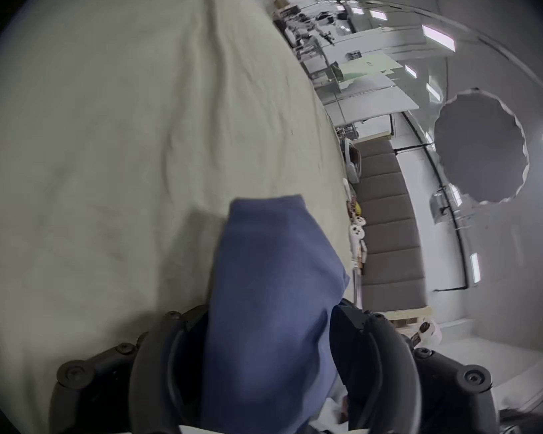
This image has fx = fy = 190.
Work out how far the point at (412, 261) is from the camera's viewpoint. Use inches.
30.3 in
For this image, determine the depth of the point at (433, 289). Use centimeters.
418.8 cm
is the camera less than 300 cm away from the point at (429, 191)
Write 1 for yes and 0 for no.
0
